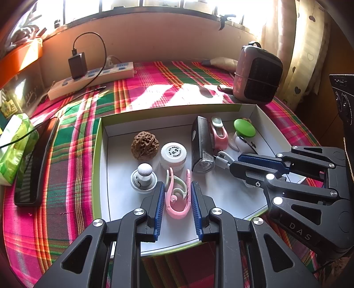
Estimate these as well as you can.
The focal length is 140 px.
- distance from camera to the power strip near <106, 75>: 26.4 cm
- distance from camera to the white shallow box near <103, 155>: 13.6 cm
- distance from camera to the pink heater near <258, 73>: 20.6 cm
- distance from camera to the walnut near <145, 145>: 13.4 cm
- distance from camera to the spot at <269, 195>: 8.2 cm
- distance from camera to the spot at <186, 132>: 18.4 cm
- depth at the spot at <259, 50>: 17.5 cm
